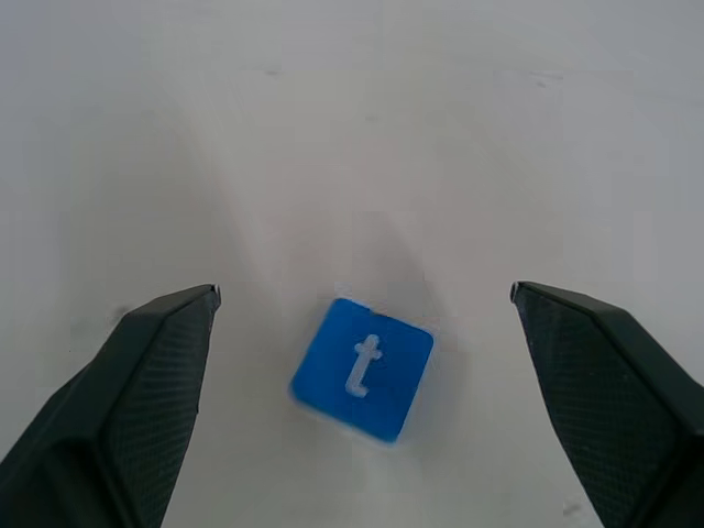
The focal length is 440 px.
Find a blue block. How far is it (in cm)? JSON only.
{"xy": [360, 371], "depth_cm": 12.4}
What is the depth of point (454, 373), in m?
0.125
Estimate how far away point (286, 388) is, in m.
0.126
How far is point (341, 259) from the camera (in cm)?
15.2
